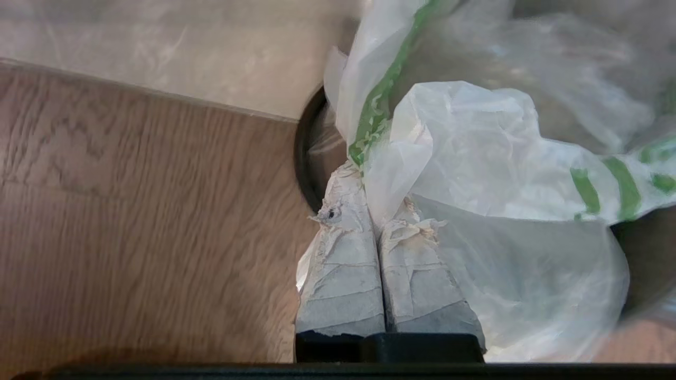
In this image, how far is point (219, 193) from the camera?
407mm

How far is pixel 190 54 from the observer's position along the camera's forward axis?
39.7 centimetres

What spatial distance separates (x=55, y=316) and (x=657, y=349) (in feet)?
2.82

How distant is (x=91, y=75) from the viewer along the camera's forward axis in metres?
0.38

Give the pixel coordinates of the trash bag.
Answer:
[475,153]

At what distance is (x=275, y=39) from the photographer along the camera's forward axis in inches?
16.26

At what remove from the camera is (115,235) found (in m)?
0.39

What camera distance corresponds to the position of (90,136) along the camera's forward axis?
0.38 meters

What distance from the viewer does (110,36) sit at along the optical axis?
0.38 m

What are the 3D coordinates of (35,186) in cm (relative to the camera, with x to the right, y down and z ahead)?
(-33.9, -0.7, 37.6)

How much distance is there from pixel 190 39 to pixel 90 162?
0.18 m

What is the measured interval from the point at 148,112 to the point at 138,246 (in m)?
0.16

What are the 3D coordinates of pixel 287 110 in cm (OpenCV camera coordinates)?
(-6.4, -10.1, 41.7)

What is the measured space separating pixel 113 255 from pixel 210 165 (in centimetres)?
15.1

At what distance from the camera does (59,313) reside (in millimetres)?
385
